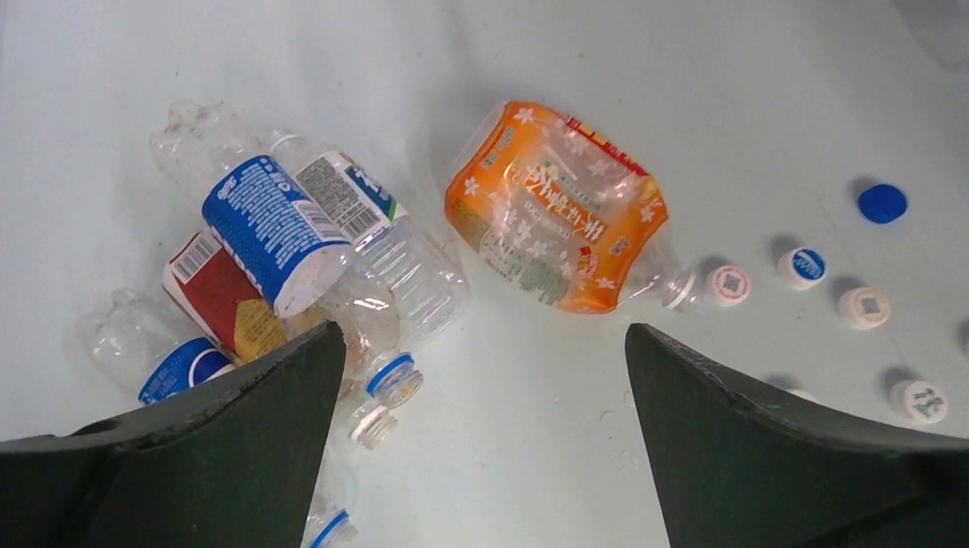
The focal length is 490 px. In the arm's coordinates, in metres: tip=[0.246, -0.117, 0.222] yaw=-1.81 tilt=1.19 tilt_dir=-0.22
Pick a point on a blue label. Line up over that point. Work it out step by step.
Blue label: at (197, 360)
Where the gripper would land: (492, 389)
Gap right in the picture: about -0.190 m
Gap up in the picture: about 0.014 m
Picture right, in the arm's axes = (cos(yaw), sin(yaw)) = (cos(-1.81), sin(-1.81)) = (-0.237, -0.972)
Picture up, in the arm's axes = (-sin(yaw), cos(yaw)) = (0.972, -0.237)
Move = gap right * picture right + gap up * picture up = -0.190 * (-0.237, -0.972) + 0.014 * (0.972, -0.237) = (0.059, 0.181) m
Goal = tip + move = (0.246, -0.117) + (0.059, 0.181) = (0.305, 0.064) m
Distance to move = sqrt(0.059^2 + 0.181^2) = 0.190 m
Lined up already (within 0.02 m)? 0.190 >= 0.02, so no
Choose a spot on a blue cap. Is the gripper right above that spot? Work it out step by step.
Blue cap: at (882, 204)
Where the gripper would land: (492, 389)
Gap right in the picture: about 0.303 m
Gap up in the picture: about 0.139 m
Picture right, in the arm's axes = (cos(yaw), sin(yaw)) = (cos(-1.81), sin(-1.81)) = (-0.237, -0.972)
Picture up, in the arm's axes = (-sin(yaw), cos(yaw)) = (0.972, -0.237)
Move = gap right * picture right + gap up * picture up = 0.303 * (-0.237, -0.972) + 0.139 * (0.972, -0.237) = (0.063, -0.327) m
Goal = tip + move = (0.246, -0.117) + (0.063, -0.327) = (0.309, -0.444) m
Distance to move = sqrt(0.063^2 + (-0.327)^2) = 0.333 m
Lined up (within 0.02 m)? 0.333 >= 0.02, so no
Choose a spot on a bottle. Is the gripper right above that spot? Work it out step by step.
Bottle: at (408, 262)
Where the gripper would land: (492, 389)
Gap right in the picture: about -0.054 m
Gap up in the picture: about 0.076 m
Picture right, in the arm's axes = (cos(yaw), sin(yaw)) = (cos(-1.81), sin(-1.81)) = (-0.237, -0.972)
Picture up, in the arm's axes = (-sin(yaw), cos(yaw)) = (0.972, -0.237)
Move = gap right * picture right + gap up * picture up = -0.054 * (-0.237, -0.972) + 0.076 * (0.972, -0.237) = (0.087, 0.034) m
Goal = tip + move = (0.246, -0.117) + (0.087, 0.034) = (0.333, -0.083) m
Distance to move = sqrt(0.087^2 + 0.034^2) = 0.093 m
Lined up (within 0.02 m)? 0.093 >= 0.02, so no
